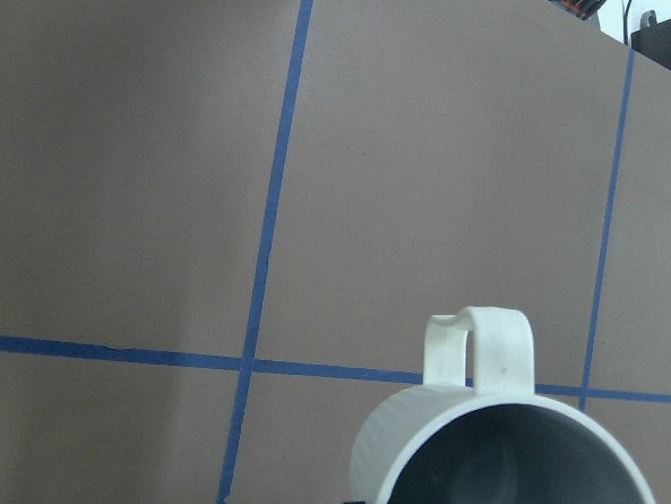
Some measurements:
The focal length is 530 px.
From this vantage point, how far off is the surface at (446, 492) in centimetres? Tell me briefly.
I'd say 22 centimetres.
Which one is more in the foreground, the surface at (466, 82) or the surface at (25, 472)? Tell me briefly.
The surface at (25, 472) is nearer the lens.
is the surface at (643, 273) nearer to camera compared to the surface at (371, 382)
no
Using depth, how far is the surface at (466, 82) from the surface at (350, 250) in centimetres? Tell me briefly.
Best guess: 20 centimetres.
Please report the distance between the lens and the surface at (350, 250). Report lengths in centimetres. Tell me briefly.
Around 44 centimetres.
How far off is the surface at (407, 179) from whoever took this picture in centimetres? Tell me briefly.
That's 47 centimetres.
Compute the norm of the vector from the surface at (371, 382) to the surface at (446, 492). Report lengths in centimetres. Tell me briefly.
24 centimetres
